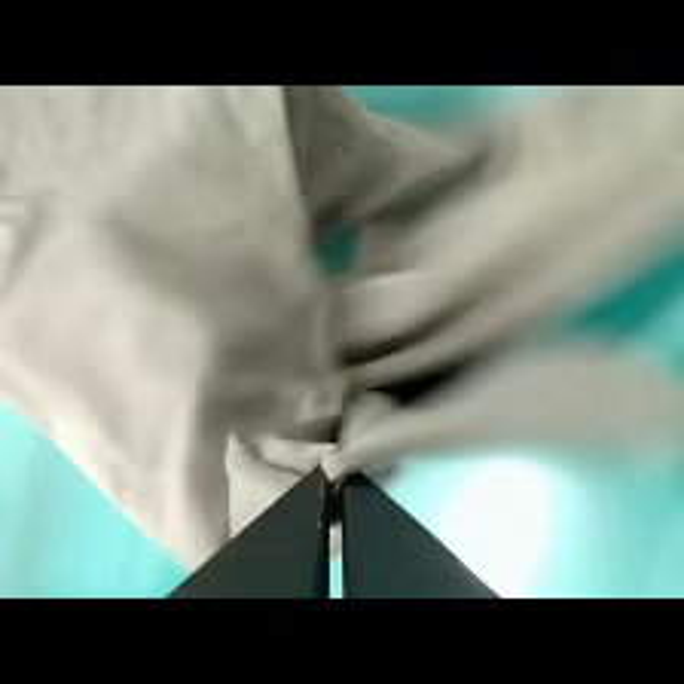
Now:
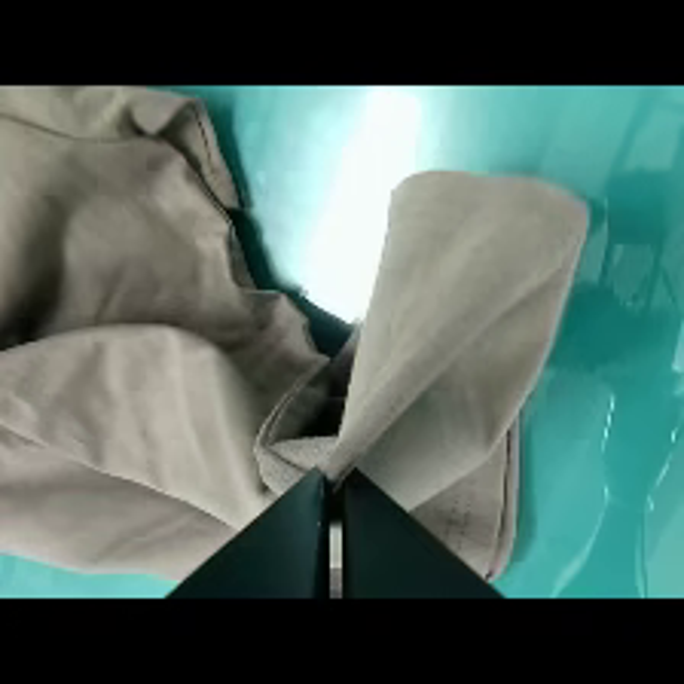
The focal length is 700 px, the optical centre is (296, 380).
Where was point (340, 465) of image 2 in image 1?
moved
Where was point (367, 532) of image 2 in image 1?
on the gripper
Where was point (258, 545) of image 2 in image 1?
on the gripper
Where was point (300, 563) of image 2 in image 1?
on the gripper
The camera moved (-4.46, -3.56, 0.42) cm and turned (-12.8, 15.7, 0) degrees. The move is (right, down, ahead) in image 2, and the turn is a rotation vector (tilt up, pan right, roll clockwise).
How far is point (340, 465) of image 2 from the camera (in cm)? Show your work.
Match in image 1: it moved, so can't triangulate
Depth by eye ~ 15.3 cm
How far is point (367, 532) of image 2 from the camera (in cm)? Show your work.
Match in image 1: it moves with the camera, so can't triangulate
Depth by eye ~ 12.6 cm
